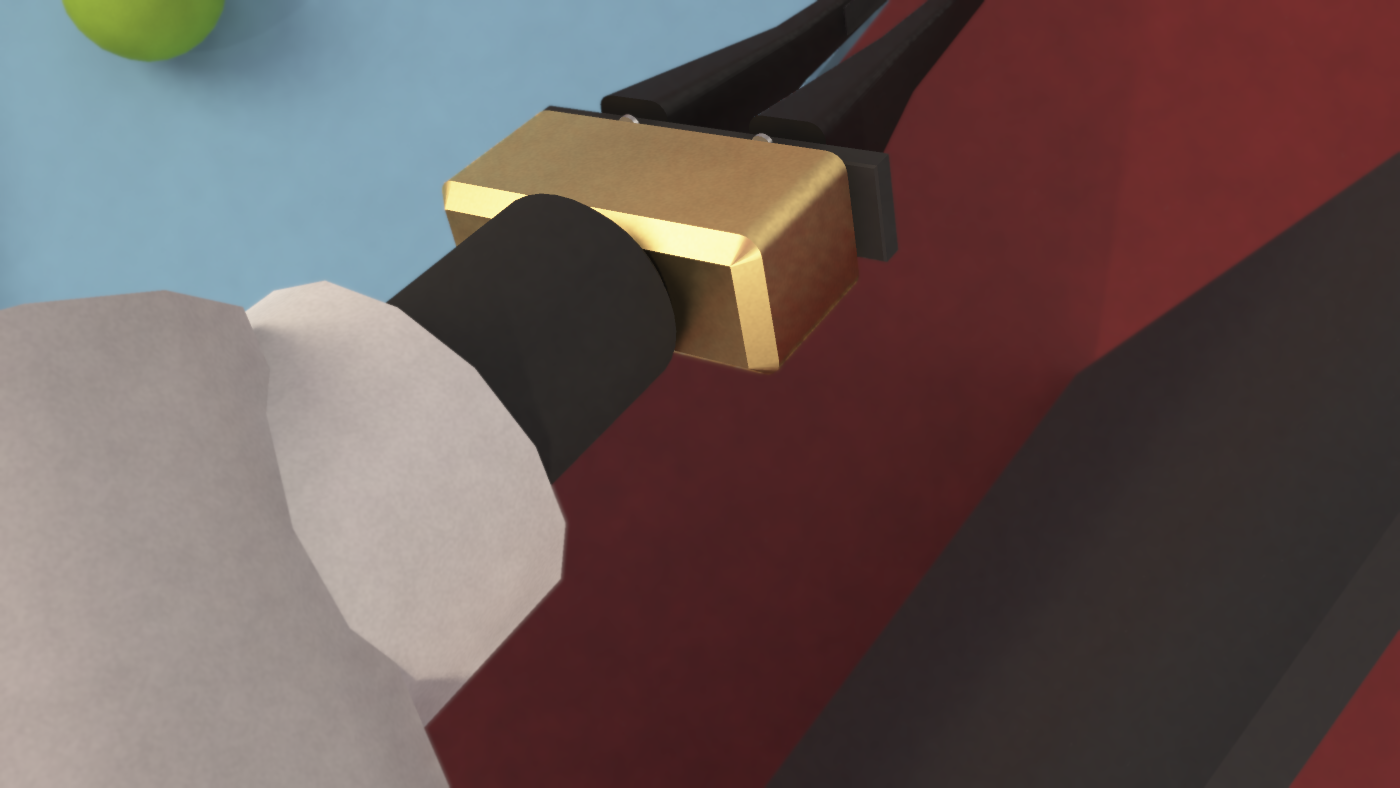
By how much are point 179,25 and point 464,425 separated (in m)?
0.517

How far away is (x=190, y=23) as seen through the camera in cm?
66.8

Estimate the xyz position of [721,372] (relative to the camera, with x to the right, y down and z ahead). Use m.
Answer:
(0.023, -0.023, 1.577)

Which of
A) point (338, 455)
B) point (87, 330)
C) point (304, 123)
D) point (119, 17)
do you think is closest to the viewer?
point (87, 330)

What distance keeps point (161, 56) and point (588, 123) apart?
44.4cm

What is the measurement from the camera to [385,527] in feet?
0.685

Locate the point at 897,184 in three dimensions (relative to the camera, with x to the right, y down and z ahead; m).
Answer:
(0.219, -0.232, 1.609)

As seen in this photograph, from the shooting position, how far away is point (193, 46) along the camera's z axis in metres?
0.687

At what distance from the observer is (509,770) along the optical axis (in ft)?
4.961

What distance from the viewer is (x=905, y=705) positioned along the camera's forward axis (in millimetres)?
1049

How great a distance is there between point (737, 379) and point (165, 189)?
930 mm

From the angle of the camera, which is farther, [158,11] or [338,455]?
[158,11]

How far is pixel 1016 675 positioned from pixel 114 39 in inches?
21.70

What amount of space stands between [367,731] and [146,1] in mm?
547

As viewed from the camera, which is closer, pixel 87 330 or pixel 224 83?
pixel 87 330

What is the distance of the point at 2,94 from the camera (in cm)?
70.7

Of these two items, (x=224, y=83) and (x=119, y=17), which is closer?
(x=119, y=17)

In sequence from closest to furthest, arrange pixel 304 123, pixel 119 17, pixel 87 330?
pixel 87 330 → pixel 119 17 → pixel 304 123

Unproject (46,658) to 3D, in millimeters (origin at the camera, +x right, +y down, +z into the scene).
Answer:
(-77, 31, 170)

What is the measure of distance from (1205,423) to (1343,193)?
0.214 m

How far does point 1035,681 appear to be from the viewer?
2.399ft

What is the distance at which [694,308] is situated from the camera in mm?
274

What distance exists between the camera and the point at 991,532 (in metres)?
1.289
